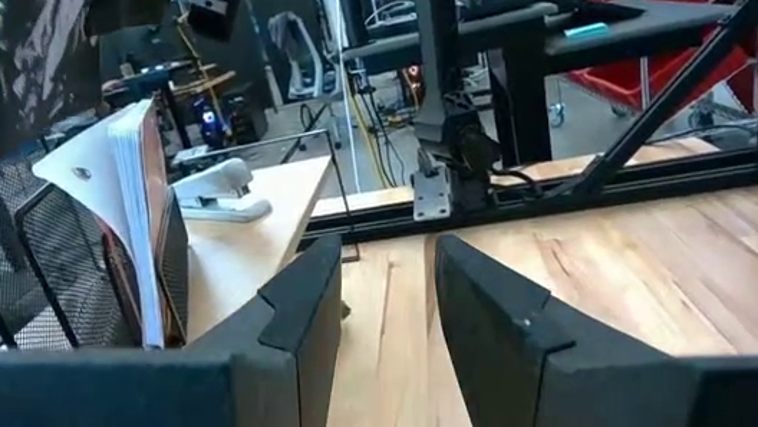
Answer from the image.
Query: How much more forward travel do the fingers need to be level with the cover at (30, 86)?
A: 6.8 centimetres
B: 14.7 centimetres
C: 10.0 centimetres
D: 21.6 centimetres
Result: B
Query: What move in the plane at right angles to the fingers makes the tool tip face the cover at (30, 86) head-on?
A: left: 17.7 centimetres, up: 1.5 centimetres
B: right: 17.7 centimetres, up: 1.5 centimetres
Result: A
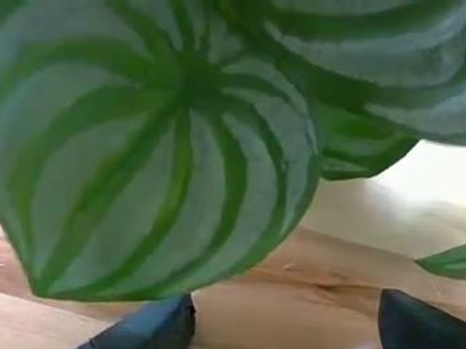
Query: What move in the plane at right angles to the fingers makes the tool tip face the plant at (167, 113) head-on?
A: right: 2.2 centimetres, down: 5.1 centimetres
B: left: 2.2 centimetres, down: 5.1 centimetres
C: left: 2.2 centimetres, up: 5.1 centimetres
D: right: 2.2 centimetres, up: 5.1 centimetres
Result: C
